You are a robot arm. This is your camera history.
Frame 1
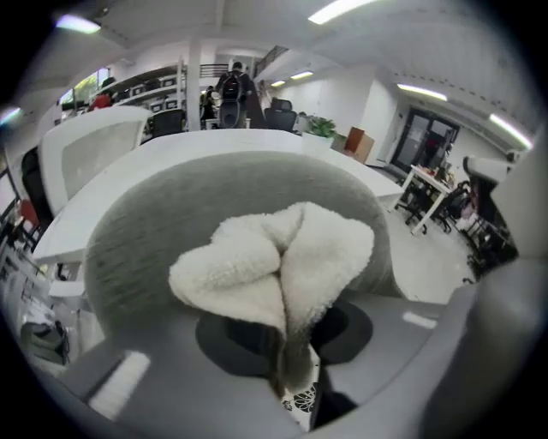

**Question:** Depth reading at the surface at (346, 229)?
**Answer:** 69 mm.

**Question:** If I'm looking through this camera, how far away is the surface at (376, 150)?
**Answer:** 3246 mm.

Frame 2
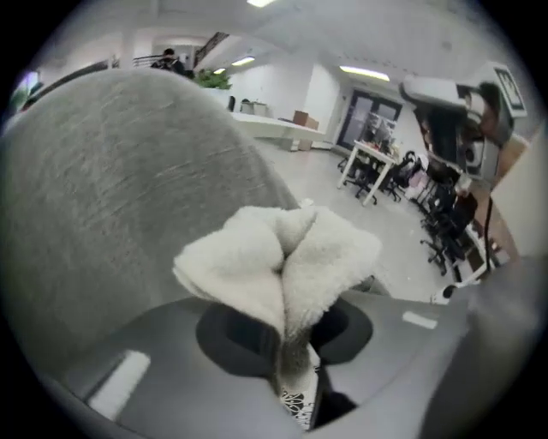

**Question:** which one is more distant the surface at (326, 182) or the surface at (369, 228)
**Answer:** The surface at (326, 182).

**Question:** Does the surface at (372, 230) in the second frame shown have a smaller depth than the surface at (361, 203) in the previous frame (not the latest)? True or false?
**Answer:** False.

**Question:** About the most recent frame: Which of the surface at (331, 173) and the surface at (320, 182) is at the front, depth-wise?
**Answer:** The surface at (320, 182).

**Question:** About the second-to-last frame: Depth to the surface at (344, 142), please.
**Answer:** 2859 mm.

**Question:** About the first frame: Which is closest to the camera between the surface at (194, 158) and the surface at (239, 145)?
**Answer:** The surface at (194, 158).

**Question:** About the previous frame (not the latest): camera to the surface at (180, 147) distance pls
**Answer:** 265 mm.

